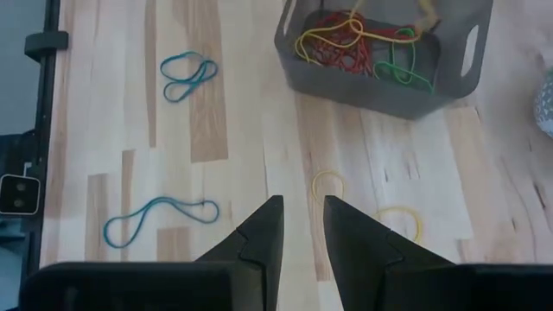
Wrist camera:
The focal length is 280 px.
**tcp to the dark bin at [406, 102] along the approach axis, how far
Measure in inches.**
About 7.7 in, forward only.

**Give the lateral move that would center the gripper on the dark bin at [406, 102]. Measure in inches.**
For the dark bin at [406, 102]: 4.8 in right.

